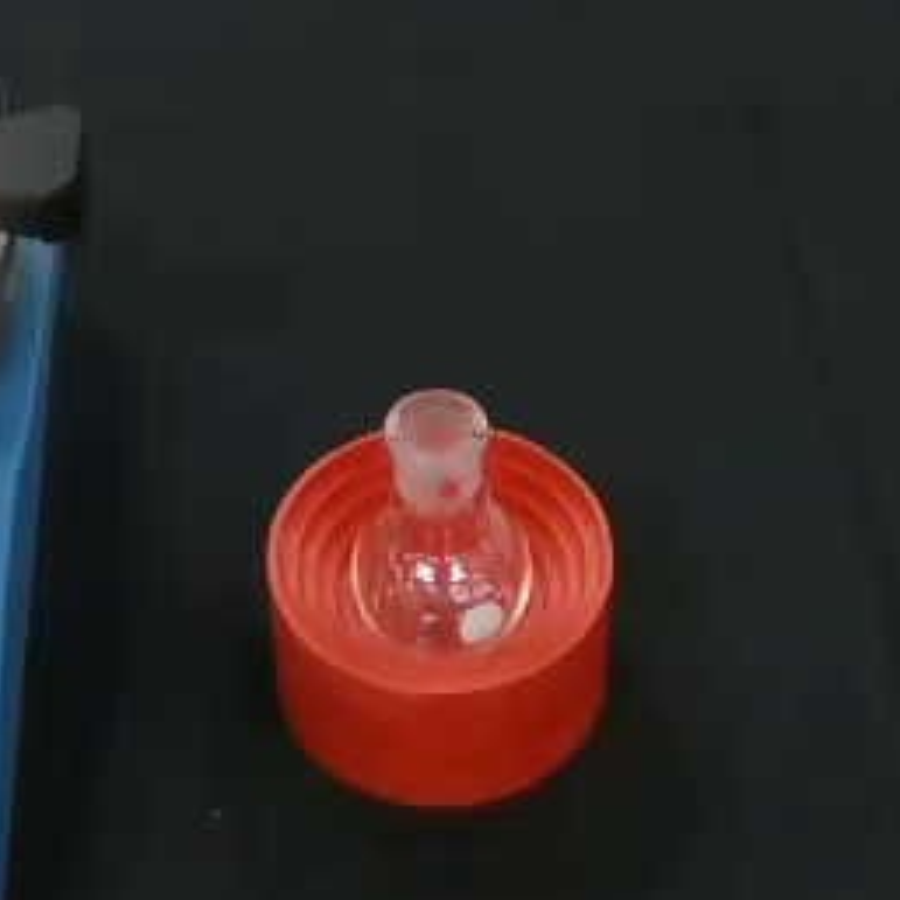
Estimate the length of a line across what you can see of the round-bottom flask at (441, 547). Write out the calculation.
True span ~ 7.1 cm
Endpoints: (441, 390), (441, 653)
Span in pixels = 653 - 390 = 263 px
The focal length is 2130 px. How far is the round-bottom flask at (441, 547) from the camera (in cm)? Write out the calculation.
Distance from the camera = focal length * true span / span in pixels = 2130 * 7.1 / 263 = 57.5 cm
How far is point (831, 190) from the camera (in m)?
0.764
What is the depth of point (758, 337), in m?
0.707
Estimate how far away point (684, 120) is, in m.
0.795
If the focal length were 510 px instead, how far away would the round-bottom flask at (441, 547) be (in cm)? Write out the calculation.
Distance from the camera = focal length * true span / span in pixels = 510 * 7.1 / 263 = 13.8 cm
